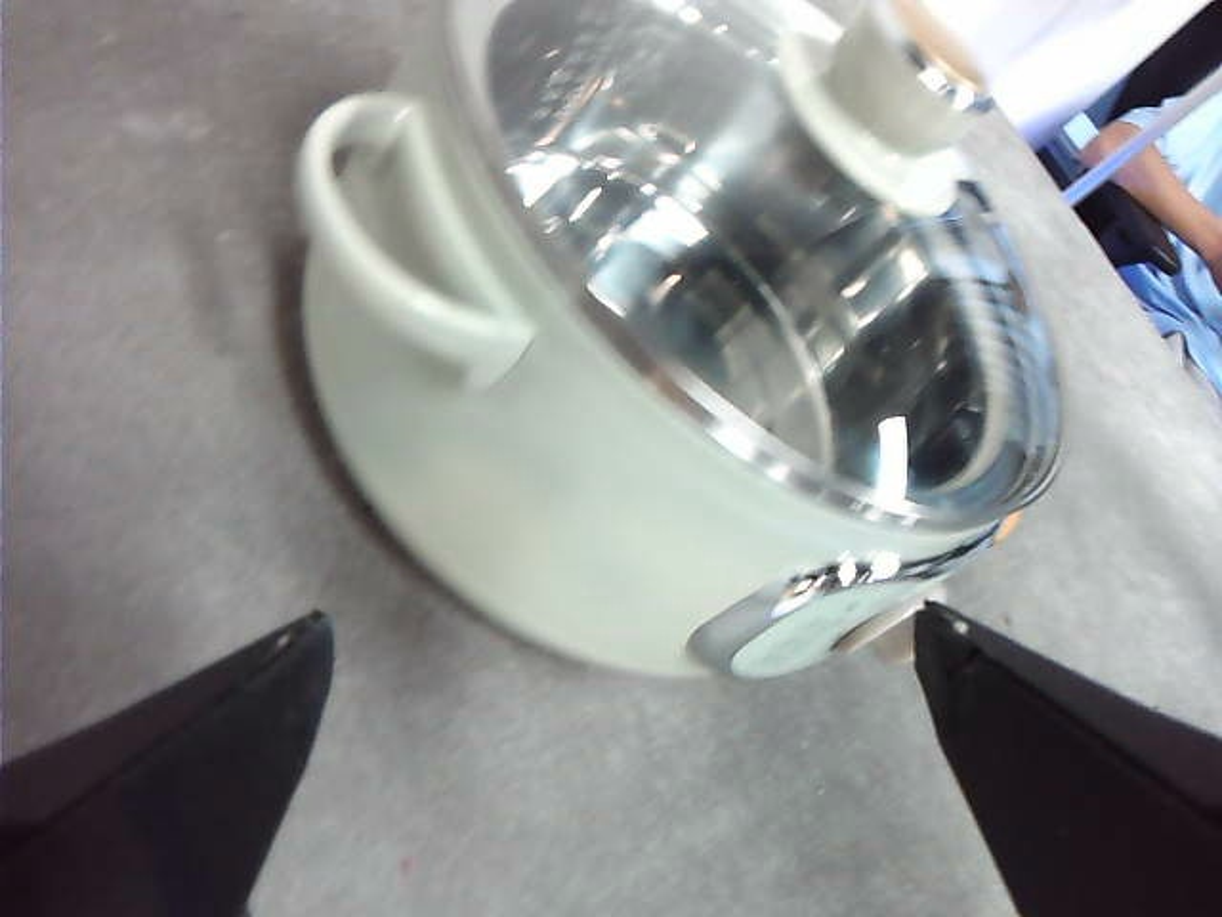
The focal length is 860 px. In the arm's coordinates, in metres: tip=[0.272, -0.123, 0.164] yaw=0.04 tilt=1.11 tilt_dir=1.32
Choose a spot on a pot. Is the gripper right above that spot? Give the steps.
Pot: pixel (556, 516)
Spot straight below the gripper: (336, 868)
Error right in the image ≈ 0.019 m
Error up in the image ≈ 0.070 m
Image right, in the arm's axes = (cos(yaw), sin(yaw)) = (cos(0.04), sin(0.04)) = (0.999, 0.040)
Image up, in the arm's axes = (-sin(yaw), cos(yaw)) = (-0.040, 0.999)
Move = error right × image right + error up × image up = 0.019 × (0.999, 0.040) + 0.070 × (-0.040, 0.999) = (0.016, 0.071) m
New position = tip + move = (0.272, -0.123) + (0.016, 0.071) = (0.288, -0.052) m
Length of the move = √(0.016² + 0.071²) = 0.073 m
Lined up (within 0.02 m)? 0.073 ≥ 0.02, so no
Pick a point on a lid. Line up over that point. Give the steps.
Lid: pixel (762, 285)
Spot straight below the gripper: (336, 868)
Error right in the image ≈ 0.124 m
Error up in the image ≈ 0.247 m
Image right, in the arm's axes = (cos(yaw), sin(yaw)) = (cos(0.04), sin(0.04)) = (0.999, 0.040)
Image up, in the arm's axes = (-sin(yaw), cos(yaw)) = (-0.040, 0.999)
Move = error right × image right + error up × image up = 0.124 × (0.999, 0.040) + 0.247 × (-0.040, 0.999) = (0.114, 0.252) m
New position = tip + move = (0.272, -0.123) + (0.114, 0.252) = (0.386, 0.129) m
Length of the move = √(0.114² + 0.252²) = 0.277 m
Lined up before moving (within 0.02 m)? 0.277 ≥ 0.02, so no
